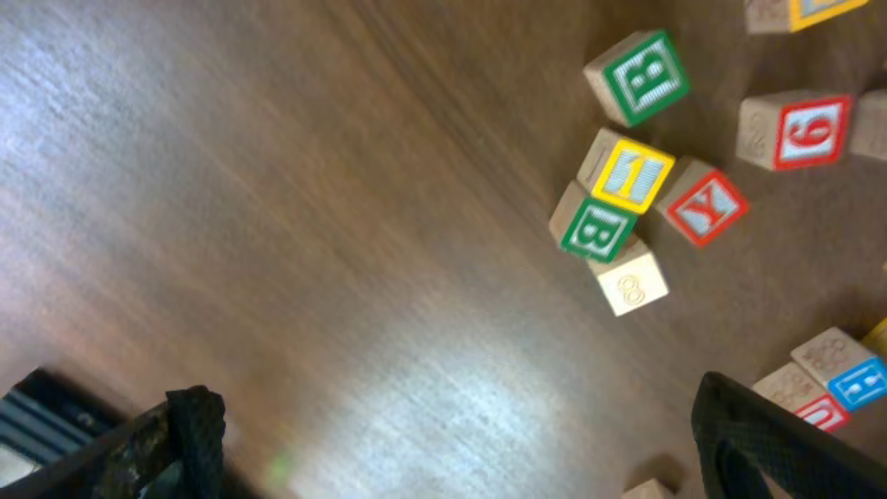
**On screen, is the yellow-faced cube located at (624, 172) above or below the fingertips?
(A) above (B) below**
A

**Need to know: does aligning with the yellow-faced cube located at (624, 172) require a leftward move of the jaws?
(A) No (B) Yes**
A

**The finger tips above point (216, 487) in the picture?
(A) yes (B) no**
A

